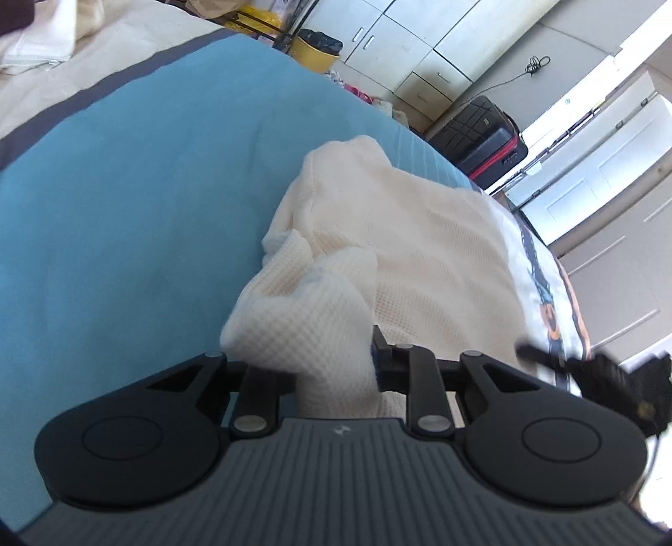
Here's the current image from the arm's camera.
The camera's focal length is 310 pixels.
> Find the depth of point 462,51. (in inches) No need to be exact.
It's 55 inches away.
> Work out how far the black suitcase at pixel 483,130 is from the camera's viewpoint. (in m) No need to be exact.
I'd say 1.05 meters.
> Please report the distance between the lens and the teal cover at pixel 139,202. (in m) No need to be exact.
Looks like 0.18 meters.
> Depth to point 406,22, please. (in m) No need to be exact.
Around 1.26 meters.
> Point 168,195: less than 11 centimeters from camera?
nope
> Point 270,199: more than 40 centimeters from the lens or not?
nope
